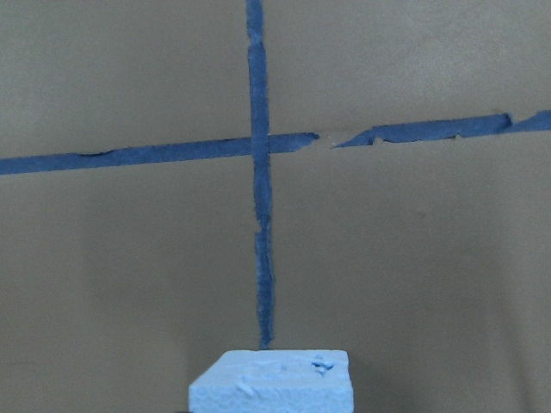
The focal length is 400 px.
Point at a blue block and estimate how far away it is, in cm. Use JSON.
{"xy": [267, 380], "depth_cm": 14.8}
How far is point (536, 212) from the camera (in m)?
0.191
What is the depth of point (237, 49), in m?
0.226
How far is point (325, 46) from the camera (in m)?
0.218
